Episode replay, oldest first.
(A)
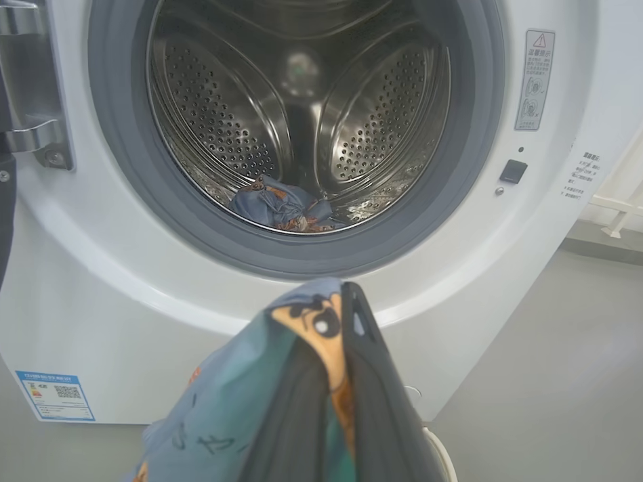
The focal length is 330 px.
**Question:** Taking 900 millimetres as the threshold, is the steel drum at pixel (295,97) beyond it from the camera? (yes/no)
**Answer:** no

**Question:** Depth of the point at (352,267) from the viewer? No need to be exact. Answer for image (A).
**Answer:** 371 millimetres

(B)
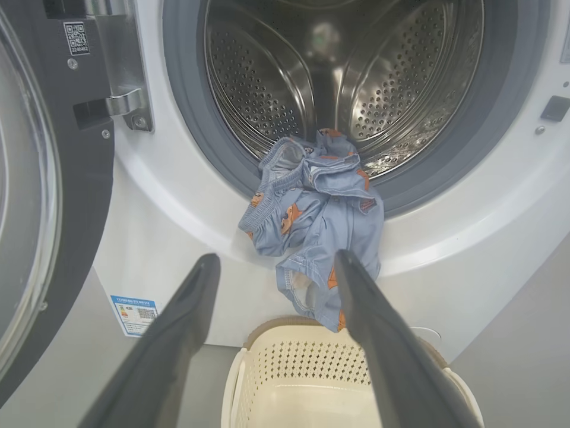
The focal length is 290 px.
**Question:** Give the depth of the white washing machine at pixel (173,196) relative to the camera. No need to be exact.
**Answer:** 346 millimetres

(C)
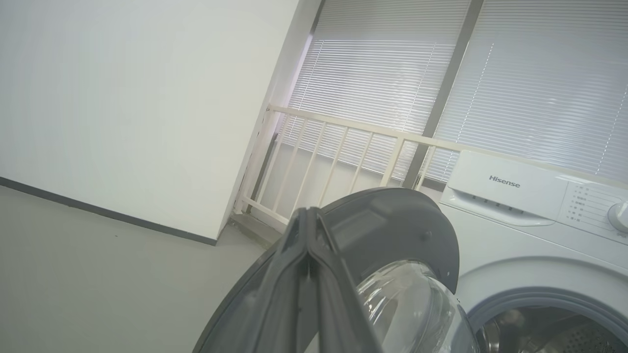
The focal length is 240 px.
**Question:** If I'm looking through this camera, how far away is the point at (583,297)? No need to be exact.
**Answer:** 403 millimetres

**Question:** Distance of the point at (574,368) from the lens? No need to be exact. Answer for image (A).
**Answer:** 772 millimetres

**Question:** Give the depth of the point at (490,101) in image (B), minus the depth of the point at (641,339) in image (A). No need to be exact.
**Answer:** -644 millimetres

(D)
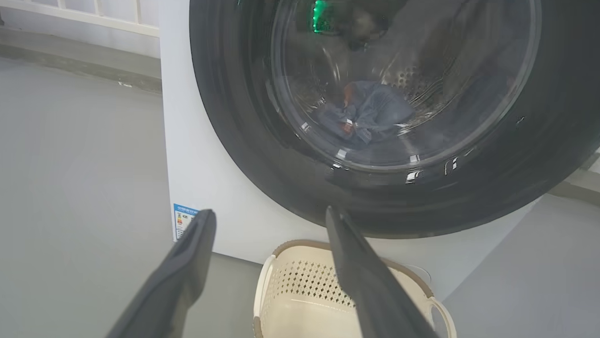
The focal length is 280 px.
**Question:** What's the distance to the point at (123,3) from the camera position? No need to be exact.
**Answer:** 1155 millimetres

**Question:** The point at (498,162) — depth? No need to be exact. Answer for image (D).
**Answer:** 382 millimetres

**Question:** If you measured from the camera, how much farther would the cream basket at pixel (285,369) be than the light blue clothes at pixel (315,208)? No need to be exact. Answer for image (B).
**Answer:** 154 millimetres

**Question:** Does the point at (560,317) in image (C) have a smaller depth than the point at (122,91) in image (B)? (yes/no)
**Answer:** no

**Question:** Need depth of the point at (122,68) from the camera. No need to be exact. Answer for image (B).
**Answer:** 264 millimetres

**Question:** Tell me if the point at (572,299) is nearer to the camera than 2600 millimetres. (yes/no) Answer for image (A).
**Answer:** yes

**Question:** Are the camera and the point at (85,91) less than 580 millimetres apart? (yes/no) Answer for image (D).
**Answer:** no

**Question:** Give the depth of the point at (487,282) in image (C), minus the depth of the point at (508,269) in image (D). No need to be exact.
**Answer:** -329 millimetres

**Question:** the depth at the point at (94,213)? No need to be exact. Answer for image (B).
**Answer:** 261 millimetres

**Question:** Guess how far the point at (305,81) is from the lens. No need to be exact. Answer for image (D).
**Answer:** 413 millimetres

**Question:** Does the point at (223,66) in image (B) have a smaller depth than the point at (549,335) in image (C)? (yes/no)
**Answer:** no

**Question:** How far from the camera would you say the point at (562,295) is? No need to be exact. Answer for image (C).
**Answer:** 415 millimetres

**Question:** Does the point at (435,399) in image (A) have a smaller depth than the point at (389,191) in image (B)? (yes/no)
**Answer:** no

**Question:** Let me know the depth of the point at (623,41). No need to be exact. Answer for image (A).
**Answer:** 244 millimetres

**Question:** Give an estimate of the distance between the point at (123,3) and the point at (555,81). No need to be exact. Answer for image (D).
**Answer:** 1468 millimetres

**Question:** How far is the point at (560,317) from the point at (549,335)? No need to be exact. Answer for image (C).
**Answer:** 37 millimetres

